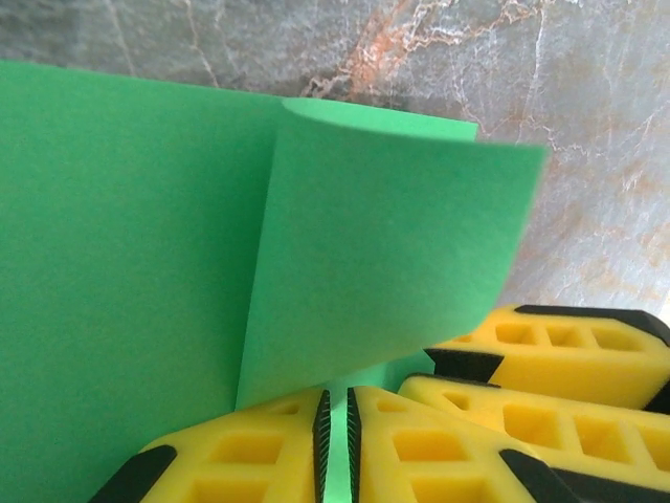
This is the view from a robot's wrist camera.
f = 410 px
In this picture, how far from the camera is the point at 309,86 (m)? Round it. Approximately 0.07m.
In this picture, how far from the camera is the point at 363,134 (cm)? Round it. Approximately 7cm.
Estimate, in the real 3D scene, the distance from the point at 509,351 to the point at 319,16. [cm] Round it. Approximately 9cm.
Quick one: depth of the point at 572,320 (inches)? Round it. Approximately 4in.
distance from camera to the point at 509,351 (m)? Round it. Approximately 0.10m.
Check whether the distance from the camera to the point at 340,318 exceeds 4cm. Yes.
